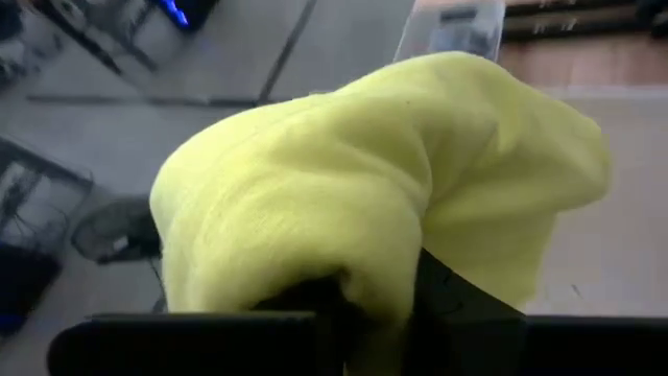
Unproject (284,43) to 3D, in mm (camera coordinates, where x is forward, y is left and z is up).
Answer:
(2454, 377, 1076)

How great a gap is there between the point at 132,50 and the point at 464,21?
10.716 ft

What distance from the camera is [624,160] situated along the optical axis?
39.3cm

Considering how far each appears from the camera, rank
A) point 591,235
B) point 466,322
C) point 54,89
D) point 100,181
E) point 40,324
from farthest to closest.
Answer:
point 54,89
point 100,181
point 40,324
point 591,235
point 466,322

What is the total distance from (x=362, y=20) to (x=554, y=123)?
238.3cm

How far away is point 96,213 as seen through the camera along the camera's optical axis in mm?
2330

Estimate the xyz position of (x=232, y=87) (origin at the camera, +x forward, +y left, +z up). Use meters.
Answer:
(2.454, 0.757, 0.756)

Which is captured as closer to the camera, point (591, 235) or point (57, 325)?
point (591, 235)

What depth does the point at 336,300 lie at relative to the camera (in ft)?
0.212

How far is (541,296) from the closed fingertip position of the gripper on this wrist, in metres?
0.341

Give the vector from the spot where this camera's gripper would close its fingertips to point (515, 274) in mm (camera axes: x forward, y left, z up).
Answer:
(13, -55, -11)

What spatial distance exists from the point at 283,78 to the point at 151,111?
1242 mm

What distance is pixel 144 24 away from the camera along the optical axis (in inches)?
116.80

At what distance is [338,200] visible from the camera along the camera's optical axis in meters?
0.064

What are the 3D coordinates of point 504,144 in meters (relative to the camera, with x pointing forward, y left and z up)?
(0.096, -0.048, 0.013)

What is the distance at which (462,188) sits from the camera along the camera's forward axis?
96mm

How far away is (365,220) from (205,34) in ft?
11.587

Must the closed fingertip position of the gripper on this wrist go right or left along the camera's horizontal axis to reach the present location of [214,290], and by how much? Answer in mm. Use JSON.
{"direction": "left", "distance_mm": 32}

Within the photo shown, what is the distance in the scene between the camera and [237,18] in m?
2.965

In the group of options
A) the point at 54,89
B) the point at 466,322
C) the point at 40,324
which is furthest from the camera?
the point at 54,89

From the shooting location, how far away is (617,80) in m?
0.449

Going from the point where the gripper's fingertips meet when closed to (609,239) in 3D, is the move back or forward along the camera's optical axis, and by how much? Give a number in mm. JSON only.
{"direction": "forward", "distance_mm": 239}

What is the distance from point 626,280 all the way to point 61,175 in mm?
3064

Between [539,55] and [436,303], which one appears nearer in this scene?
[436,303]

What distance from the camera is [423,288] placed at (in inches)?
2.73

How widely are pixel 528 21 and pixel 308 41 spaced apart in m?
2.026

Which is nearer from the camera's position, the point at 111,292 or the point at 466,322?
the point at 466,322
